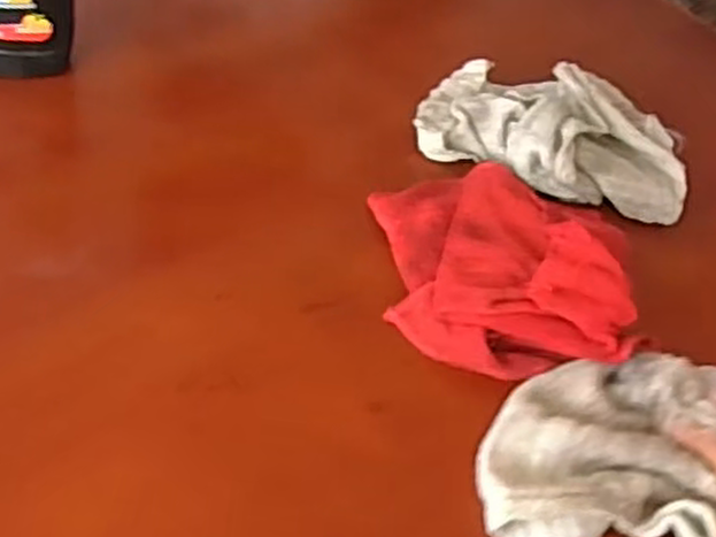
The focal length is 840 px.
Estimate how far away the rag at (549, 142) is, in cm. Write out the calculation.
Edge pixels: (417, 105), (687, 189)
Physical size: about 19.8 cm
Size in the image = sqrt((687 - 417)^2 + (189 - 105)^2) = 283 px
Depth = focal length * physical size / size in the image = 840 * 19.8 / 283 = 58.8 cm
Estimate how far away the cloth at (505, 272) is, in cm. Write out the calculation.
Edge pixels: (383, 314), (637, 314)
Physical size: about 14.9 cm
Size in the image = 637 - 383 = 254 px
Depth = focal length * physical size / size in the image = 840 * 14.9 / 254 = 49.3 cm
